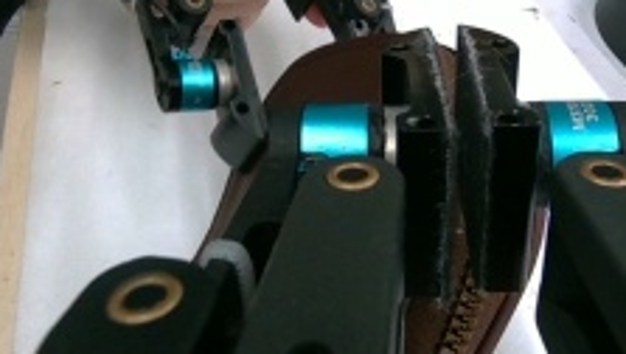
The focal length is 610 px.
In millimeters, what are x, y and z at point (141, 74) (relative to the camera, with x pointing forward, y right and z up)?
(287, -77, 47)

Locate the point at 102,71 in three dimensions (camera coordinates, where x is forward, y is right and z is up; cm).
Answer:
(28.7, -9.4, 4.8)

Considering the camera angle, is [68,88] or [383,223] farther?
[68,88]

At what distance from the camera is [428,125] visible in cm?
8.8

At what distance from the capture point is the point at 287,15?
0.323 meters

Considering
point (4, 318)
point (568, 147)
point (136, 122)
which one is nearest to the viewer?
point (568, 147)

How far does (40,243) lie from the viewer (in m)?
0.225

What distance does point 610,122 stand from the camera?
85 millimetres

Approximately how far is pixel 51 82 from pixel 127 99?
0.036 metres

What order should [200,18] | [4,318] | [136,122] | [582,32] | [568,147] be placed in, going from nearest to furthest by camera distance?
[568,147] < [200,18] < [4,318] < [136,122] < [582,32]

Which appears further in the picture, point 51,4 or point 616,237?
point 51,4

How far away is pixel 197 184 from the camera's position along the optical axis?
244 millimetres

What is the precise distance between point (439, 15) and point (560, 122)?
257mm

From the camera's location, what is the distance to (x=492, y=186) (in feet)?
0.285

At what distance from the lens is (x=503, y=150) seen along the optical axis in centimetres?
8.4

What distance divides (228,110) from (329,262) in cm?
12.5

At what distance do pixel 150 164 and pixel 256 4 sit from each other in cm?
7.6

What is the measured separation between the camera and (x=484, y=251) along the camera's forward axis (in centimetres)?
9.3

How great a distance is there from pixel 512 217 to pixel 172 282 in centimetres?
5.1

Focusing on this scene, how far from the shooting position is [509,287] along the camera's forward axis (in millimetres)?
96

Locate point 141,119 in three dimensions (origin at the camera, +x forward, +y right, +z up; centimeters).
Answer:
(26.7, -7.1, 2.5)

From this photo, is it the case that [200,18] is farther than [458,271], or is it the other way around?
[200,18]

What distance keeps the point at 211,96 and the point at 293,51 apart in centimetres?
12.8
